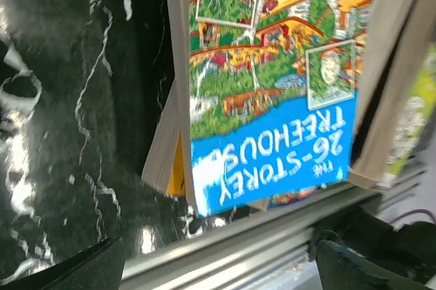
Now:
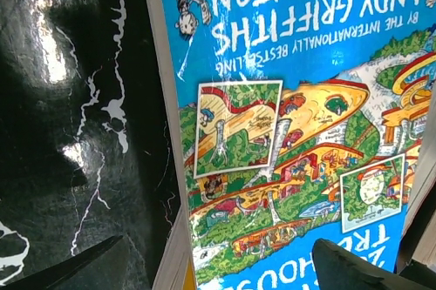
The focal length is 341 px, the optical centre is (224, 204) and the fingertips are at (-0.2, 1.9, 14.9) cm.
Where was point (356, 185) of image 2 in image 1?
[318, 63]
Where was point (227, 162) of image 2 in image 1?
[220, 13]
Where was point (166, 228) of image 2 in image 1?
[157, 111]
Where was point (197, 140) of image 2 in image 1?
out of view
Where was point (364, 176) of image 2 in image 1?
[323, 55]
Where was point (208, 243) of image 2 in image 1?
[202, 94]
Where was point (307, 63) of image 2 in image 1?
out of view
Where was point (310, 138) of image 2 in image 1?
[283, 9]
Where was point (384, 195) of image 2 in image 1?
[339, 77]
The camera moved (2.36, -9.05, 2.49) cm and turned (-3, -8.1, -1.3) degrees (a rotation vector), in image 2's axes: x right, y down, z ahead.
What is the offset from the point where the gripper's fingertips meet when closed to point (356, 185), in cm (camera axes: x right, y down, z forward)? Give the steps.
In image 1: (318, 63)
Lens distortion: small
Without the rotation = (318, 63) rotated by (3, 8.1, 1.3) degrees = (379, 36)
Shift in y = 36 - 185 = -149 px
Pixels from centre = 36 - 204 = -168 px
Depth = (focal length * move down - pixels from centre * move ahead) / shift = (341 * (-9.05) - (-168) * 2.49) / (-149) = (-3086.05 - (-418.32)) / (-149) = -2667.73 / (-149) = 17.9 cm
Right of the camera = (x - centre x) * depth / focal length = (356 - 224) * 17.9 / 341 = 6.9 cm
Down from the camera = (y - centre y) * depth / focal length = (185 - 204) * 17.9 / 341 = -1.0 cm
Offset = (right, down, depth) - fingertips = (6.9, -1.0, 17.9) - (-0.2, 1.9, 14.9) = (7.1, -2.9, 3.0) cm
If I closed now, would that point be between the fingertips? no
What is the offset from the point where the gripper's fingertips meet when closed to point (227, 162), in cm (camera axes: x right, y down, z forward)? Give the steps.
In image 1: (220, 13)
Lens distortion: small
Without the rotation = (220, 13) rotated by (3, 8.1, 1.3) degrees = (274, -13)
Shift in y = -13 - 162 = -175 px
Pixels from centre = -13 - 204 = -217 px
Depth = (focal length * move down - pixels from centre * move ahead) / shift = (341 * (-9.05) - (-217) * 2.49) / (-175) = (-3086.05 - (-540.33)) / (-175) = -2545.72 / (-175) = 14.5 cm
Right of the camera = (x - centre x) * depth / focal length = (227 - 224) * 14.5 / 341 = 0.1 cm
Down from the camera = (y - centre y) * depth / focal length = (162 - 204) * 14.5 / 341 = -1.8 cm
Offset = (right, down, depth) - fingertips = (0.1, -1.8, 14.5) - (-0.2, 1.9, 14.9) = (0.3, -3.7, -0.4) cm
If I closed now, would that point be between the fingertips? no
